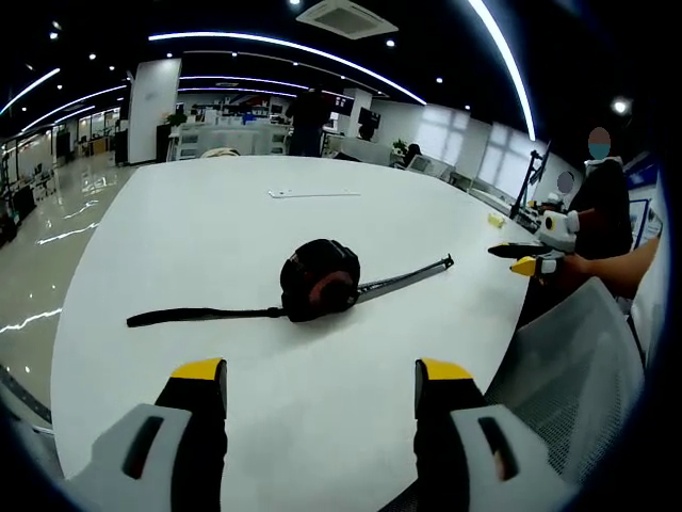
pixel (x=371, y=200) farther than pixel (x=249, y=303) by = 43.4 centimetres
pixel (x=304, y=395) depth value = 17.3 centimetres
pixel (x=212, y=86) depth (from camera) = 426.8 centimetres
pixel (x=371, y=200) to pixel (x=249, y=303) dist = 54.3 centimetres
Euclidean distance pixel (x=304, y=395) to pixel (x=212, y=86) = 732.6 centimetres
pixel (x=390, y=112) distance from lens = 595.4 centimetres
